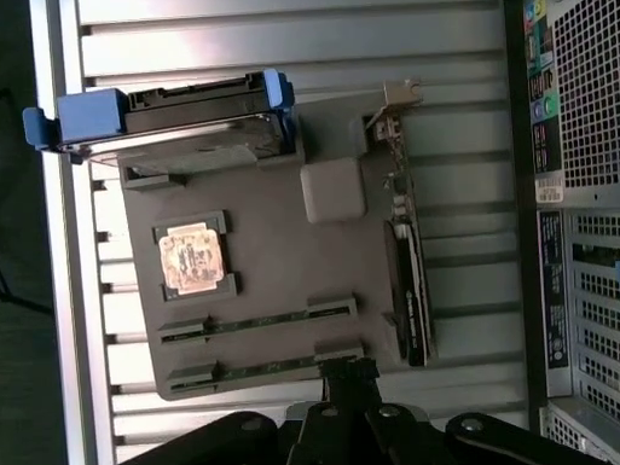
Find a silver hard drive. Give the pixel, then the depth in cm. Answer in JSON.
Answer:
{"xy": [204, 141], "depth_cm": 23.5}

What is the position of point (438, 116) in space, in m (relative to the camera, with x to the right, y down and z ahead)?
(0.100, -0.090, 0.365)

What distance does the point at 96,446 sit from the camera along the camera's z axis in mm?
376

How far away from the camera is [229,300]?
1.191ft

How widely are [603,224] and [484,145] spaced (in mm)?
104

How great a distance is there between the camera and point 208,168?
32.9 cm

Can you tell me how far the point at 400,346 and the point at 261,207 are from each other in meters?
0.142

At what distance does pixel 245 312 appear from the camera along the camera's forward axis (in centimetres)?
36.3

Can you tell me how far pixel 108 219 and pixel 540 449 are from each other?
0.346 meters

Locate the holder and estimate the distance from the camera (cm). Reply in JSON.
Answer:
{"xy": [262, 248], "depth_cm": 36.1}

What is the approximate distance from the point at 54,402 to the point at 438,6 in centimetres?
130.3

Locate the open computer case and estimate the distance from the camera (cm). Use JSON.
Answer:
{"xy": [614, 166], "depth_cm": 26.1}

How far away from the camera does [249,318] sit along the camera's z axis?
14.31 inches

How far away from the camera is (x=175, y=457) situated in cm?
8.8

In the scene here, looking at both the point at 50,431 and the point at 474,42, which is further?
the point at 50,431

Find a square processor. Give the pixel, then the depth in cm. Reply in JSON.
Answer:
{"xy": [191, 257], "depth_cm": 34.9}

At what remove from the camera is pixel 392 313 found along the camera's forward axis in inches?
14.18

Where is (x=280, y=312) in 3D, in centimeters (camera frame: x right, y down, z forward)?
(-2.2, 6.0, 36.3)

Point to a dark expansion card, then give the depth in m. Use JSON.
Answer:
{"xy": [407, 285], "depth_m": 0.292}

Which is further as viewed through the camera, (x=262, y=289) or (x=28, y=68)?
(x=28, y=68)

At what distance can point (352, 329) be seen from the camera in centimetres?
36.3
